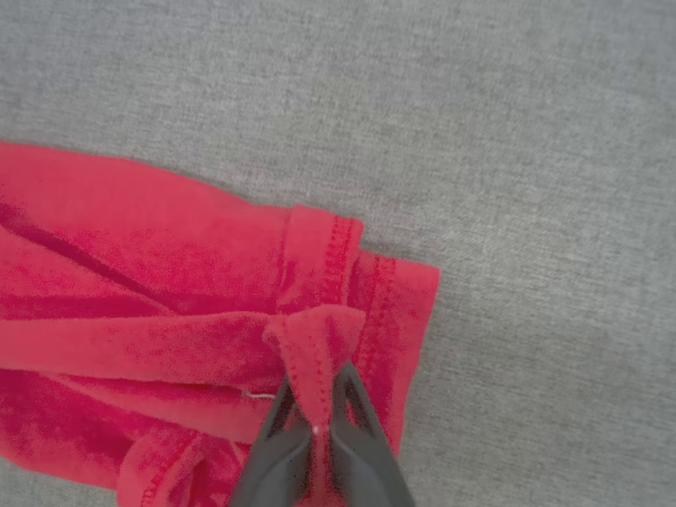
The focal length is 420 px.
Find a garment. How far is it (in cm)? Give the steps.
Location: (26, 303)
Edges: (33, 470), (114, 159)
Size in pixels = sqrt((114 - 33)^2 + (470 - 159)^2) = 321 px
Real size: about 10.5 cm
Depth = focal length * real size / size in pixels = 420 * 10.5 / 321 = 13.7 cm
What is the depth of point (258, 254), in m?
0.123
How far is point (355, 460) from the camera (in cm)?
7.2
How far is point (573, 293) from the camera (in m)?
0.126
